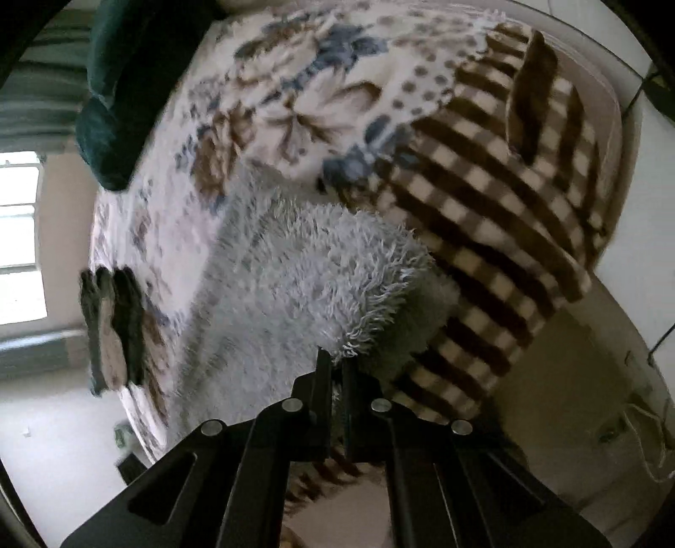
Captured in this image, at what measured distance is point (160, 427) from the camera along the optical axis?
494 mm

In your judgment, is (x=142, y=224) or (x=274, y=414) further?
(x=142, y=224)

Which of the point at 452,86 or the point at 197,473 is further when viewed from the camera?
the point at 452,86

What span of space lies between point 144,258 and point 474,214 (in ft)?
1.924

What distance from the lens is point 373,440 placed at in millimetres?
63

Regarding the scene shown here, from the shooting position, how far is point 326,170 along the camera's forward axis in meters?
0.210

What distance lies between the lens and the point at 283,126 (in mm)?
239

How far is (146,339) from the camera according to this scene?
0.480 m

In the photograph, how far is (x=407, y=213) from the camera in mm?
173

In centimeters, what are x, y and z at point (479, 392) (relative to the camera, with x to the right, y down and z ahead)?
(9.8, 7.0, 14.4)

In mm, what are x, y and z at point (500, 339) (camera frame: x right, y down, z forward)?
(107, 33, 139)

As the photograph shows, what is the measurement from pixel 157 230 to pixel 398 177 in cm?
44.7

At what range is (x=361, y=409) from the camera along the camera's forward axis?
0.249 ft

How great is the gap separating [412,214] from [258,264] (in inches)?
4.50

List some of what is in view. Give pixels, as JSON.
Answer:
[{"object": "pants", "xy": [304, 287]}, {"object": "dark green cushion", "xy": [122, 84]}]

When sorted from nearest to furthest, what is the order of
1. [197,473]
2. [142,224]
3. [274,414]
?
1. [197,473]
2. [274,414]
3. [142,224]

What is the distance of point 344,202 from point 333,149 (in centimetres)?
5.4

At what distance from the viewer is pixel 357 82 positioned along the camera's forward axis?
0.188 m
